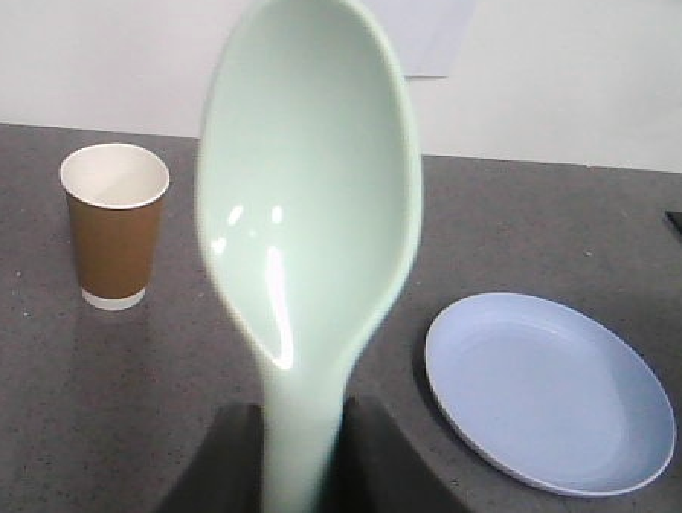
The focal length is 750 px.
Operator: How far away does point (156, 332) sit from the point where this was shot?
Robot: Maybe 65.6 cm.
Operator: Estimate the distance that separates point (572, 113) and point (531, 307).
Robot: roughly 35.0 cm
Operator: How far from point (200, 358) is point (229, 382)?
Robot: About 3.6 cm apart.
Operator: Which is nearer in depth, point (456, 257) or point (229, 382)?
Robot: Point (229, 382).
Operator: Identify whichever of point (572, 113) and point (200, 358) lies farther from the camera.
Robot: That would be point (572, 113).
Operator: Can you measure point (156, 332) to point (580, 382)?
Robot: About 39.1 cm, straight-line.
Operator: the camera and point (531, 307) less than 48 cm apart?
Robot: no
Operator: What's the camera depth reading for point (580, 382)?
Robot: About 70.8 cm from the camera.
